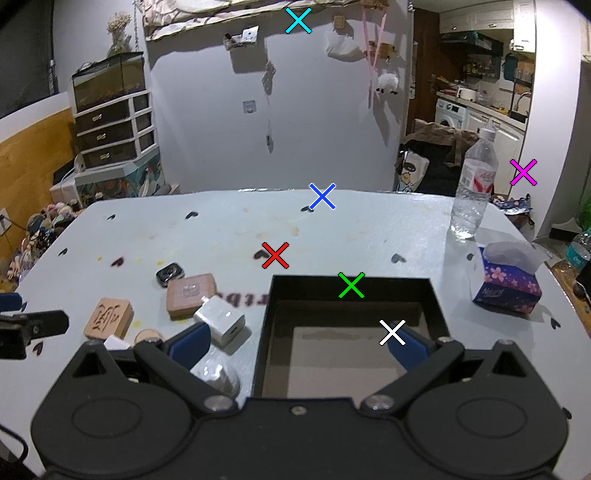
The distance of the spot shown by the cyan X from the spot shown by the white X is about 47.0 inches.
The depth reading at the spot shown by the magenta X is 54.3 inches.
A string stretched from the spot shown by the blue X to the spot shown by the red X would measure 9.2 inches.
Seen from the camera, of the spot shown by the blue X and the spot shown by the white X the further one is the spot shown by the blue X.
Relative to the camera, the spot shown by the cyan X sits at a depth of 31.5 inches.
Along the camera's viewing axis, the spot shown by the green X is 13.6 inches out.
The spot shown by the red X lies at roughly 18.5 inches from the camera.
